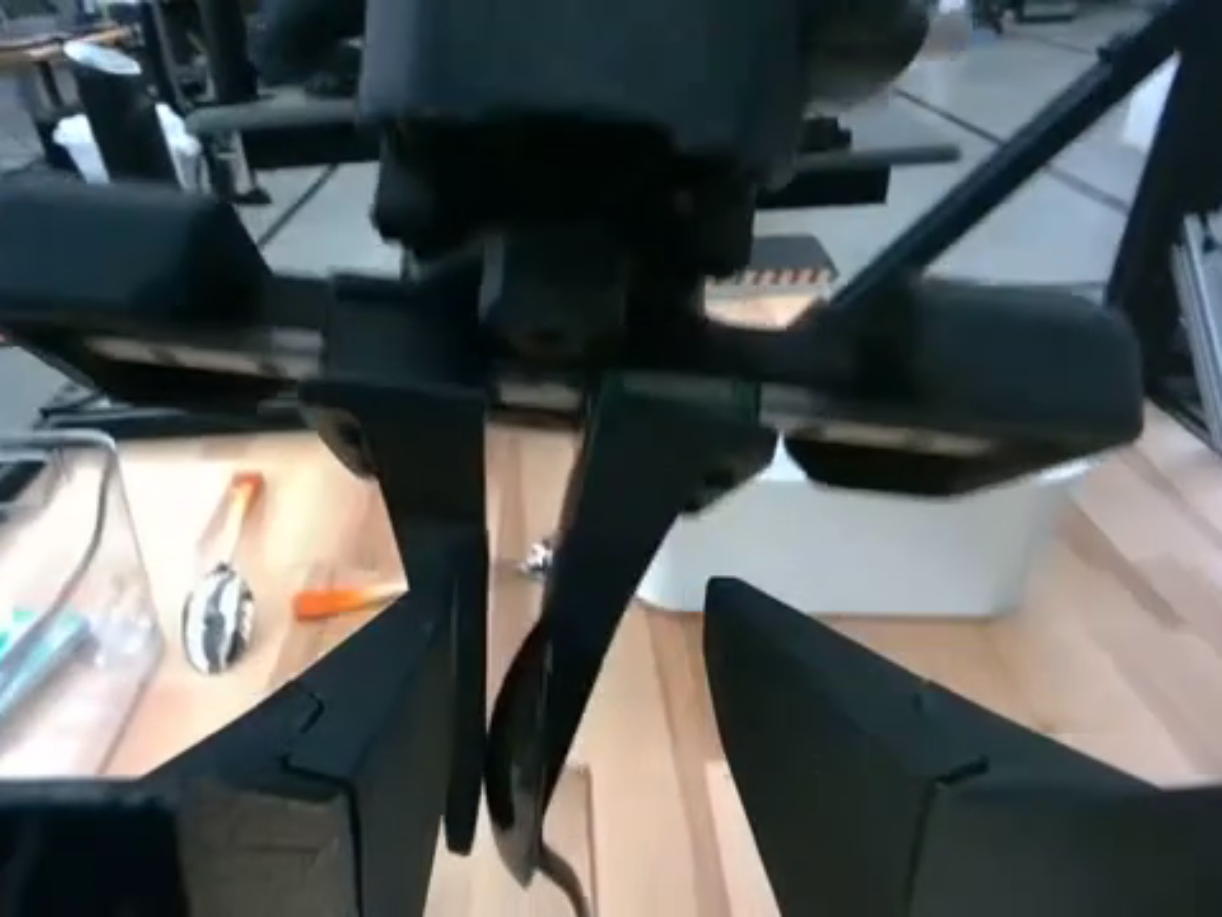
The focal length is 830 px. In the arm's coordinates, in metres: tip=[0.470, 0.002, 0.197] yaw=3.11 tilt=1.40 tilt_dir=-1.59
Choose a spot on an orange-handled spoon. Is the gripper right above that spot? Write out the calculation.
Orange-handled spoon: at (230, 607)
Going straight down, the gripper lands: below the picture
Offset right in the picture ~ -0.164 m
Offset up in the picture ~ 0.233 m
Picture right, in the arm's axes = (cos(yaw), sin(yaw)) = (cos(3.11), sin(3.11)) = (-1.000, 0.032)
Picture up, in the arm's axes = (-sin(yaw), cos(yaw)) = (-0.032, -1.000)
Move = offset right * picture right + offset up * picture up = -0.164 * (-1.000, 0.032) + 0.233 * (-0.032, -1.000) = (0.157, -0.238) m
Goal = tip + move = (0.470, 0.002) + (0.157, -0.238) = (0.627, -0.236) m
Length of the move = sqrt(0.157**2 + (-0.238)**2) = 0.285 m
Lined up (within 0.02 m)? 0.285 >= 0.02, so no
